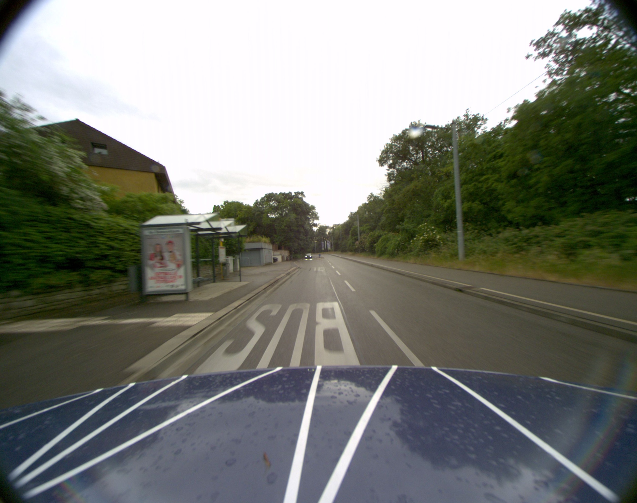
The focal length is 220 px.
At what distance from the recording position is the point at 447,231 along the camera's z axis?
21.3 m

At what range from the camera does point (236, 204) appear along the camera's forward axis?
6473cm

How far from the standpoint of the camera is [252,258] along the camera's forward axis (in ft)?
97.1

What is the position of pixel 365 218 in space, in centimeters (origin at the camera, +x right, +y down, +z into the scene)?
(1221, -925, 5926)

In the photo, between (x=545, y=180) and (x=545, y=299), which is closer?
(x=545, y=299)

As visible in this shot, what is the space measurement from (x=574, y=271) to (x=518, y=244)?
3852 mm

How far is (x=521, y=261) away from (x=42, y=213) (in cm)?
1756

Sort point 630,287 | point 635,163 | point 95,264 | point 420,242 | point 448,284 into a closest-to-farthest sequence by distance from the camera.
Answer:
1. point 630,287
2. point 95,264
3. point 448,284
4. point 635,163
5. point 420,242

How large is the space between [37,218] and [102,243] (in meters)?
1.75

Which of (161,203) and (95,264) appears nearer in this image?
(95,264)

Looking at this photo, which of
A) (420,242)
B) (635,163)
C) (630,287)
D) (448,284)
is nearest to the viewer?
(630,287)

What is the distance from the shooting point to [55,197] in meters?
7.00

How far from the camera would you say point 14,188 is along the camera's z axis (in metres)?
6.81

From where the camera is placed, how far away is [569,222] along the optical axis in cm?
998

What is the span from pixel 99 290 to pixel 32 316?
1782mm

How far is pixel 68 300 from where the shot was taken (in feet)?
21.3

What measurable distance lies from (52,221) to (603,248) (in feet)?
56.4

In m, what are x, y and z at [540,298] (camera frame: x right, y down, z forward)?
(6.08, 1.23, 6.17)

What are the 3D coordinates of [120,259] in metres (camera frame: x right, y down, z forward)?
(-7.13, 0.19, 8.00)

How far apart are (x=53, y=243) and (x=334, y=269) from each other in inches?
641

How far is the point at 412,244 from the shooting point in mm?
22440

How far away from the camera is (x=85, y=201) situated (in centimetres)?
734
